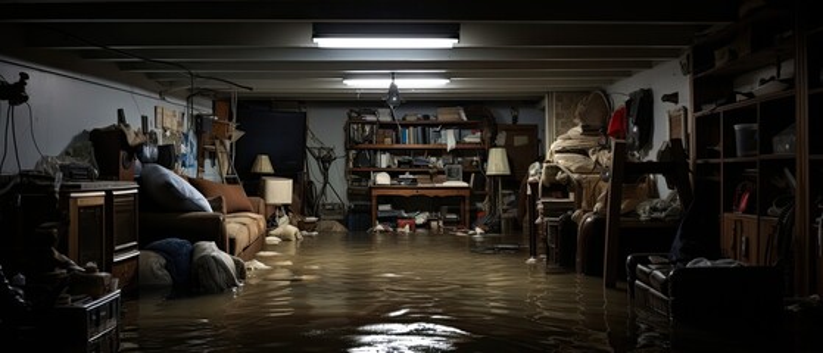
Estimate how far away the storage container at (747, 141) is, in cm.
546.1
